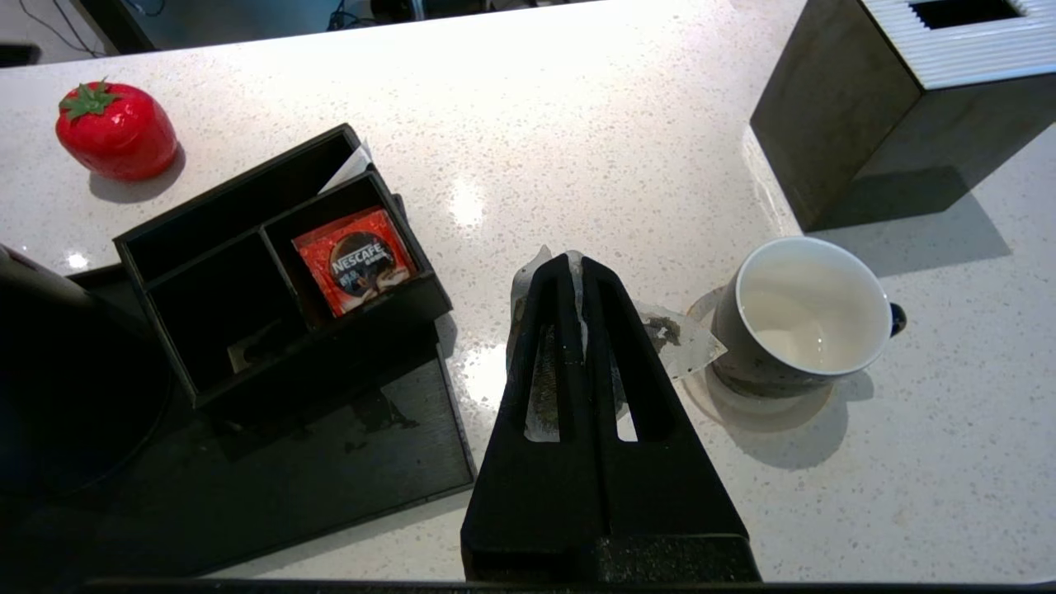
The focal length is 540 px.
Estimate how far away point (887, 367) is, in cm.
39.8
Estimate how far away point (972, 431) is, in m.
0.379
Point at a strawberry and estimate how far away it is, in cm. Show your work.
Pixel: (115, 131)
Edge pixels: (109, 178), (127, 83)
Apparent span = sqrt((127 - 109)^2 + (178 - 83)^2) = 97 px
True span ≈ 7.8 cm
Distance from the camera = focal length * true span / apparent span = 540 * 7.8 / 97 = 43.4 cm
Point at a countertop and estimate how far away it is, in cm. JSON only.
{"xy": [578, 148], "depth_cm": 48.5}
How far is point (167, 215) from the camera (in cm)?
33.6
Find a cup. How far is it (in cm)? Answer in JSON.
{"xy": [804, 318], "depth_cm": 34.7}
